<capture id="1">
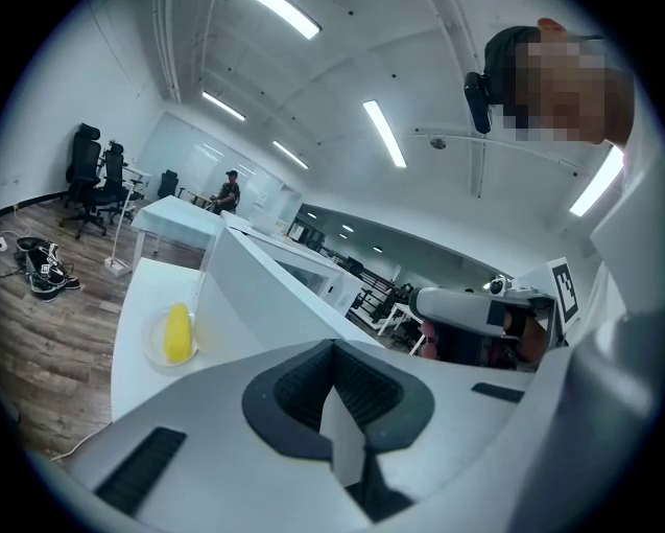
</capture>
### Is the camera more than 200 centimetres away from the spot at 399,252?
Yep

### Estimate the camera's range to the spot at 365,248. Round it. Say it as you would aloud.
Five hundred eleven centimetres

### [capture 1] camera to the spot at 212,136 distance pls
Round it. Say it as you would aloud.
Two hundred ninety-eight centimetres

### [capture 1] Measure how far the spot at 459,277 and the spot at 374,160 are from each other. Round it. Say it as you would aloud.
Three hundred ninety-eight centimetres

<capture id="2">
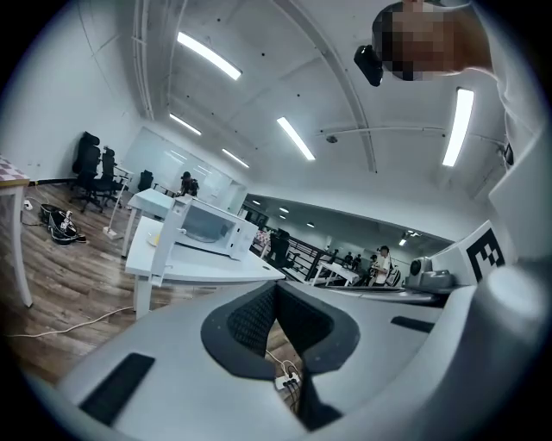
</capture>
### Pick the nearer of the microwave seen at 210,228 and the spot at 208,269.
The spot at 208,269

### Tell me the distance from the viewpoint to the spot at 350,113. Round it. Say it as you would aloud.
One hundred ninety centimetres

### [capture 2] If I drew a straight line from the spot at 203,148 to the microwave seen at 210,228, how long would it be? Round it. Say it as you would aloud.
Five hundred forty-eight centimetres

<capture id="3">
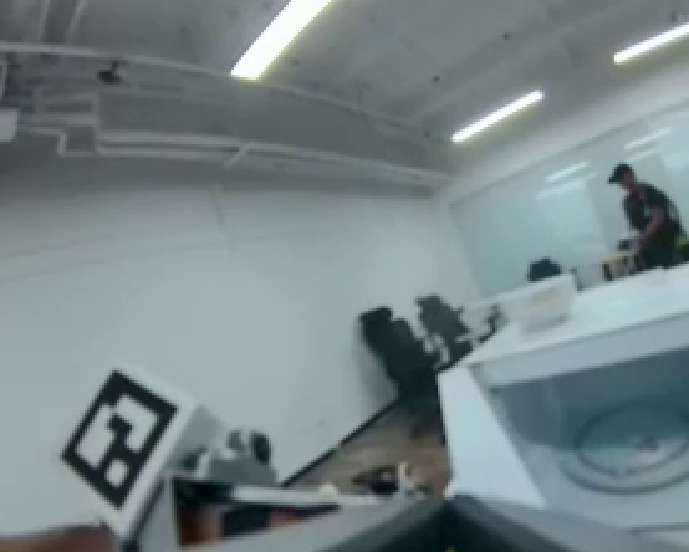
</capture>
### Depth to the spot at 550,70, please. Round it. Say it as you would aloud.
Four hundred fifty-one centimetres

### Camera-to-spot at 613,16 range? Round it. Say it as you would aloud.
Three hundred thirty-eight centimetres

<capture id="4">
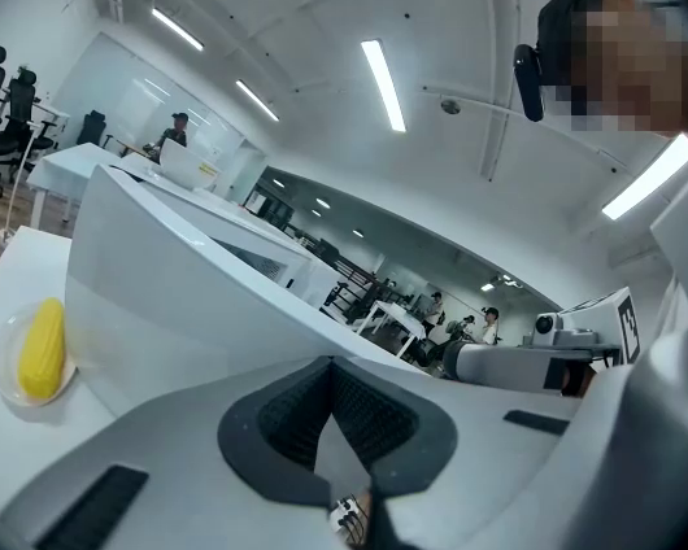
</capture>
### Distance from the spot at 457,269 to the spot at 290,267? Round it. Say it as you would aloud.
Four hundred ninety-nine centimetres

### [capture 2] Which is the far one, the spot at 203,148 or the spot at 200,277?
The spot at 203,148

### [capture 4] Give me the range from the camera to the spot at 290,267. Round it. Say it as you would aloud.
Thirty-seven centimetres

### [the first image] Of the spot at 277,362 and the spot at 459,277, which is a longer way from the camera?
The spot at 459,277

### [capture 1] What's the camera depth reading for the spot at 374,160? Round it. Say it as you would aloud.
Three hundred fifty-two centimetres

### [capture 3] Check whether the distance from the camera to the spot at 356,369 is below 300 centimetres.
Nope

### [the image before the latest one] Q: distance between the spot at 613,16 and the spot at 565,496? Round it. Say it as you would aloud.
Five hundred forty-seven centimetres

